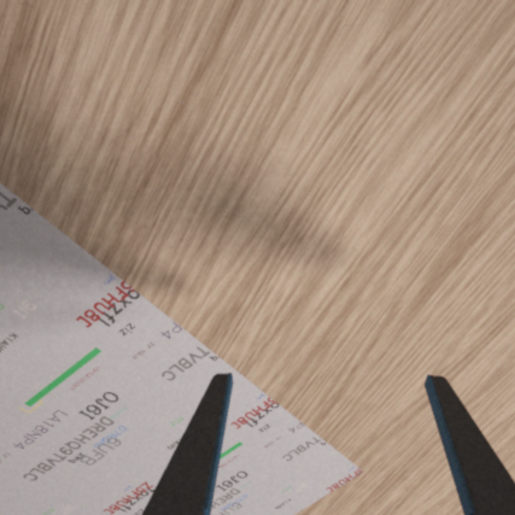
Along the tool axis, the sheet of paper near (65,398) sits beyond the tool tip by 2.1 centimetres.
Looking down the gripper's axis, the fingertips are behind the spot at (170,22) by 4.6 centimetres.
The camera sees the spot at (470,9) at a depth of 12.1 centimetres.
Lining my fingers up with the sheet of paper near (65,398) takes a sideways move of 10.6 centimetres to the left.
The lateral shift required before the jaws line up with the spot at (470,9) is 4.2 centimetres to the right.
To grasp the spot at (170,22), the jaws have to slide left.
